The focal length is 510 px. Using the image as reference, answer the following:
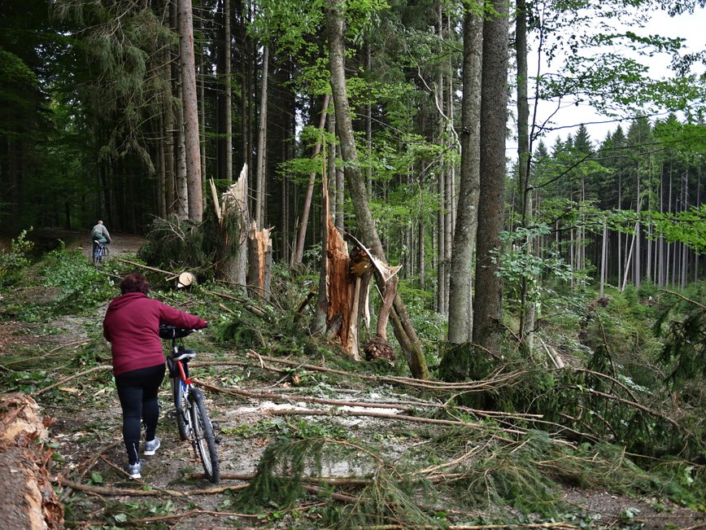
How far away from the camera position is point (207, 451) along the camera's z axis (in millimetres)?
4480

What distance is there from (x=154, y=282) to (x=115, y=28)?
21.6ft

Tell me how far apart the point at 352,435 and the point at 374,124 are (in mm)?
19767

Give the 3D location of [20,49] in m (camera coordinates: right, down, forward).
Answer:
(-14.71, -9.54, 22.55)

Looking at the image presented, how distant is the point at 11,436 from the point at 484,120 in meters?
7.28

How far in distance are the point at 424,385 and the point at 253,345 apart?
3189 millimetres

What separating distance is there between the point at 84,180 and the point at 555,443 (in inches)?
1202

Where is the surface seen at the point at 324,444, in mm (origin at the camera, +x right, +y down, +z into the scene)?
(-262, 1617, 4638)

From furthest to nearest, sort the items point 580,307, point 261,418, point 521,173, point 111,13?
point 111,13 → point 521,173 → point 580,307 → point 261,418

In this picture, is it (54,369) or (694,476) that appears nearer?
(694,476)

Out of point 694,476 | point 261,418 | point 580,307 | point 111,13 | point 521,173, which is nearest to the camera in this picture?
point 694,476

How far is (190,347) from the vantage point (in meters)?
8.65

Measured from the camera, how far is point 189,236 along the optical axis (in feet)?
41.9

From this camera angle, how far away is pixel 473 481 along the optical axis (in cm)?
441

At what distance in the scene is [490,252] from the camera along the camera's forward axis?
26.0 ft

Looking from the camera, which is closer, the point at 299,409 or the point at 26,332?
the point at 299,409

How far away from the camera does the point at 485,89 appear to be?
812cm

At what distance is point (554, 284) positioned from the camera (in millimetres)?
10475

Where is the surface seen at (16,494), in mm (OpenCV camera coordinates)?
(-2047, 1396, 3099)

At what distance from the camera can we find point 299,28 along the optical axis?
37.5 feet

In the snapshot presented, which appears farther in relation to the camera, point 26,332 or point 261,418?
point 26,332

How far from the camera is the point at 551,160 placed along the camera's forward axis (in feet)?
28.4

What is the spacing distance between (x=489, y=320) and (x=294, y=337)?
3.34m
